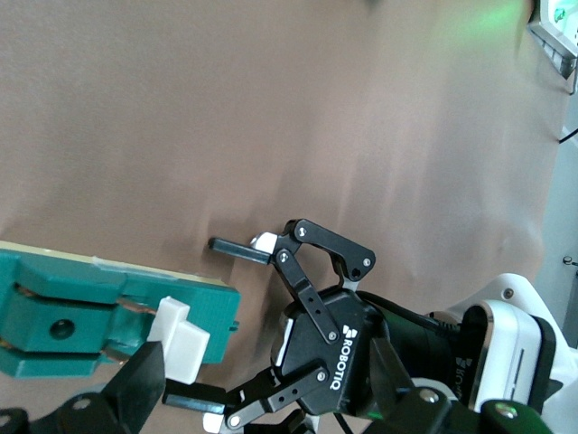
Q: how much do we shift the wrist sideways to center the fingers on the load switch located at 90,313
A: Left 0.072 m
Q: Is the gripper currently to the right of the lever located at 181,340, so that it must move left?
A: Yes
